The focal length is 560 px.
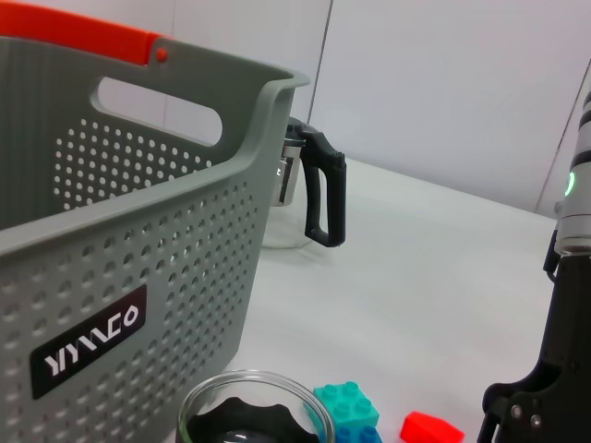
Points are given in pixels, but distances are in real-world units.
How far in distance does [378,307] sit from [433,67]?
1.706ft

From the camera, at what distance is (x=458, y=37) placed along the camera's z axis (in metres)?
0.857

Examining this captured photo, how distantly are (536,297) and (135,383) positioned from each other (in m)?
0.459

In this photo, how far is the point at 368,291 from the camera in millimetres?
526

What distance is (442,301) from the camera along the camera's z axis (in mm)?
535

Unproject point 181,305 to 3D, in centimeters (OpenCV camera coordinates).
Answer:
(-5.3, 3.9, 27.4)

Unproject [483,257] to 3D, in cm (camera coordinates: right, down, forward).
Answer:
(22.6, 3.7, 66.0)

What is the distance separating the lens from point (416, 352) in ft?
1.456

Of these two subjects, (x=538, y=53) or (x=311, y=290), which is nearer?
(x=311, y=290)

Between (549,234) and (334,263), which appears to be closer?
(334,263)

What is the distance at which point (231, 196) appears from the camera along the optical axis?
284mm

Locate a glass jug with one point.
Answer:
(309, 196)

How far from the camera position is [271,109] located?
278mm

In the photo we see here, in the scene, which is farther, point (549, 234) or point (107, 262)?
point (549, 234)

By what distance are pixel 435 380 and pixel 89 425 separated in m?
0.264

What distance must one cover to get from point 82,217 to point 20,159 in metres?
0.297

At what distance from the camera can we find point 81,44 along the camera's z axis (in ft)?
1.342

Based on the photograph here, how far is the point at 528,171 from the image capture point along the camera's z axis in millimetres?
879
